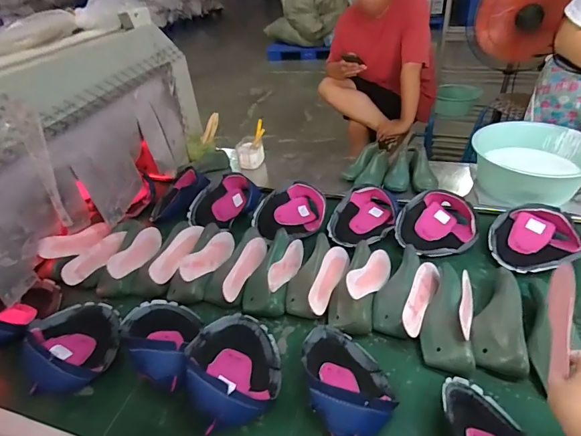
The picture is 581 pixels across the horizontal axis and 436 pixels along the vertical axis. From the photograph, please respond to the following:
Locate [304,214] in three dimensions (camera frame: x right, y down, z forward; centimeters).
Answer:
(4.1, -1.0, 106.7)

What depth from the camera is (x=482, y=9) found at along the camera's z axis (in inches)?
72.58

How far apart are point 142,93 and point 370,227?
30.17 inches

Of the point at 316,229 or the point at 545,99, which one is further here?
the point at 545,99

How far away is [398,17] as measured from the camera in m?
1.782

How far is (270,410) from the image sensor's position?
2.122 ft

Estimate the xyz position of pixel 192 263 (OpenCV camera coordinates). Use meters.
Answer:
(-0.221, 0.103, 0.846)

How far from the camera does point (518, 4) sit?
6.055 feet

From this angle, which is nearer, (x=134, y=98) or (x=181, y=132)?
(x=134, y=98)

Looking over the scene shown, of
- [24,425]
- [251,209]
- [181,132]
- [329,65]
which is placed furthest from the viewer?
[329,65]

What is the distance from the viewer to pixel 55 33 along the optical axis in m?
0.907

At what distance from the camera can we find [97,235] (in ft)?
3.306

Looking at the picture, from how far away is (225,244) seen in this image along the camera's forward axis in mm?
955

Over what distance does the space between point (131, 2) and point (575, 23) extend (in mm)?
1184

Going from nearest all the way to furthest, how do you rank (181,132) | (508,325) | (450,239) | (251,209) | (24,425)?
(24,425), (508,325), (450,239), (251,209), (181,132)

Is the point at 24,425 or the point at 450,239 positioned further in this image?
the point at 450,239

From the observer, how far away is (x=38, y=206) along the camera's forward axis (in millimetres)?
832

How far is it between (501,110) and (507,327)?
1.427m

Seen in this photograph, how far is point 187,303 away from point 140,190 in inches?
18.56

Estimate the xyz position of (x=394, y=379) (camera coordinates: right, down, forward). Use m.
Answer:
(0.188, 0.291, 0.678)

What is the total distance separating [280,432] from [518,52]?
2219 millimetres

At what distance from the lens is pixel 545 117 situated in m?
1.150

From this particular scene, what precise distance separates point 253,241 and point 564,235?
730 millimetres
